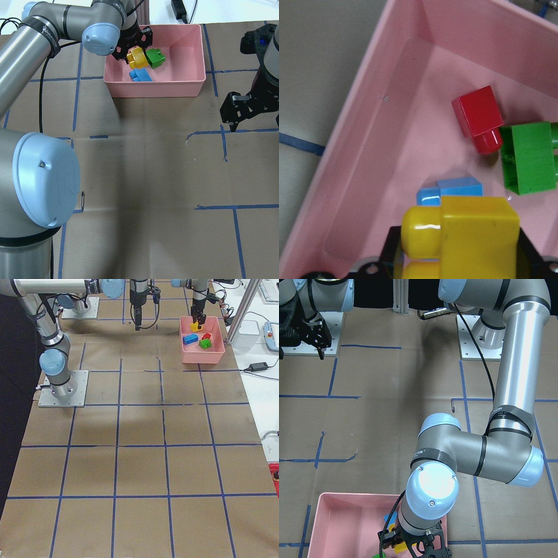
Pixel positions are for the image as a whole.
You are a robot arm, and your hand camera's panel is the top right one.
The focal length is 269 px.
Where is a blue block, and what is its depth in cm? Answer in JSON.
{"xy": [451, 191], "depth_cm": 23.5}
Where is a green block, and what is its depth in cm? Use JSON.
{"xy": [532, 157], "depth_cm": 24.0}
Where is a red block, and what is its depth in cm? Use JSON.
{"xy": [478, 116], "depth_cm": 23.4}
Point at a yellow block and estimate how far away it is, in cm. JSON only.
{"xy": [462, 235], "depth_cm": 12.6}
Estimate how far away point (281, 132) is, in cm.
24.2
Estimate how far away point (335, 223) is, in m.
0.250
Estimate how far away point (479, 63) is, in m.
0.260
